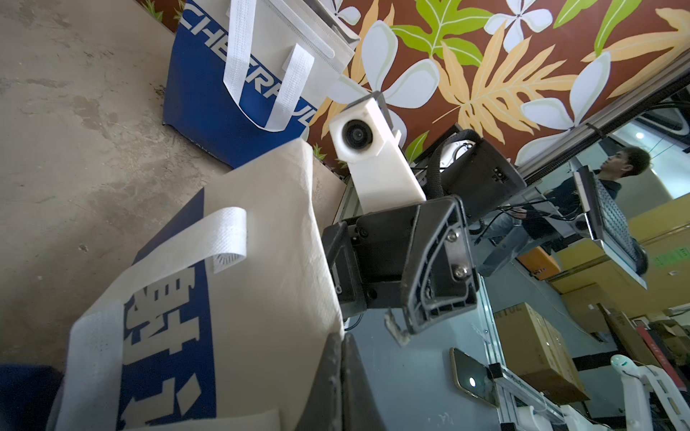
### Depth to the bag near x=288, y=56, please.
Roughly 0.302 meters.

### My fingers vs the bag near x=288, y=56: how far apart, left to right?
Left: 0.067 meters.

### Please estimate how far the white handle strap near x=240, y=27 lies ahead of the gripper tips along its pointing axis.
Roughly 0.276 meters.

### The white handle strap near x=240, y=27: left or right of the hand?
Left.

